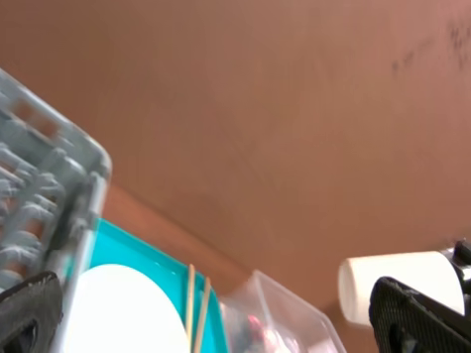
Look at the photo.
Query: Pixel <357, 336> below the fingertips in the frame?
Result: Yes.
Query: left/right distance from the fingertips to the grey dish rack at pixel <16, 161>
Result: 259 mm to the left, roughly.
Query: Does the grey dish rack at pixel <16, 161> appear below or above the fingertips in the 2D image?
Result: The grey dish rack at pixel <16, 161> appears above the fingertips in the 2D image.
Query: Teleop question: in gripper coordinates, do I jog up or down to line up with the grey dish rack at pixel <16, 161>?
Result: It's down.
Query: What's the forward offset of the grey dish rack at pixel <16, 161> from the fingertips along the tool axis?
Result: That'd be 307 mm.
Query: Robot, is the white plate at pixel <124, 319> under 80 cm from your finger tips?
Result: yes
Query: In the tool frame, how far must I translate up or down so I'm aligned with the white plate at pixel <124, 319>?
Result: It's 276 mm down.
